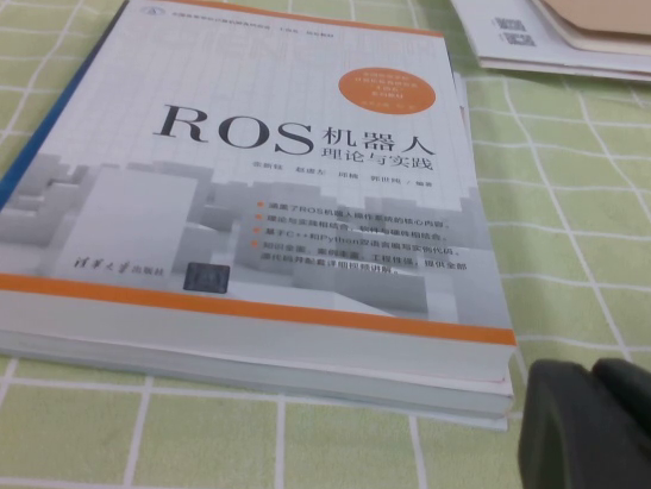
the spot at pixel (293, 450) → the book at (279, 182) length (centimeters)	11.4
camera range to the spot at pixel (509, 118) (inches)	16.3
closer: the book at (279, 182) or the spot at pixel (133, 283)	spot at pixel (133, 283)
